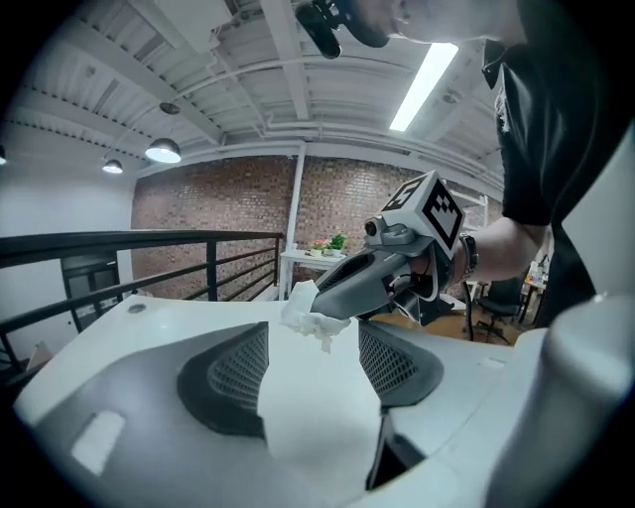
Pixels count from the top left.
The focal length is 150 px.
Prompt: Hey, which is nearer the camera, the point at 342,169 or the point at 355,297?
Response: The point at 355,297.

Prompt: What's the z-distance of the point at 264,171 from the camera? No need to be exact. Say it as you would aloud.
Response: Two hundred forty-five centimetres.

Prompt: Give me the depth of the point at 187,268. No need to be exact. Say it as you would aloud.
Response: Seventy-three centimetres.

